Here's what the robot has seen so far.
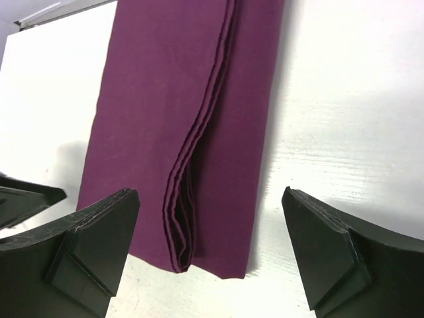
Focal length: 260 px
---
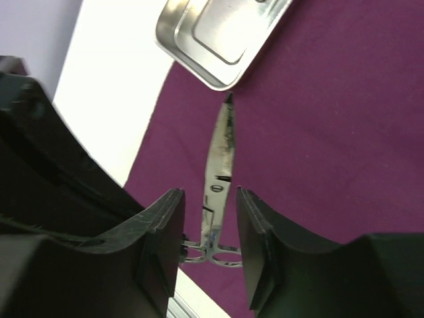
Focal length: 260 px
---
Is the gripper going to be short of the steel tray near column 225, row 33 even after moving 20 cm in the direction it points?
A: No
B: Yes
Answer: B: Yes
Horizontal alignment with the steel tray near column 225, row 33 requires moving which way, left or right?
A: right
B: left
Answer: A: right
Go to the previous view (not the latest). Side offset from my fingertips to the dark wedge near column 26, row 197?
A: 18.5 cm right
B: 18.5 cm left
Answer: B: 18.5 cm left
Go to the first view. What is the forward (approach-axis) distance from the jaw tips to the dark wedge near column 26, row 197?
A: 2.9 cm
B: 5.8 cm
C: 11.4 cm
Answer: B: 5.8 cm
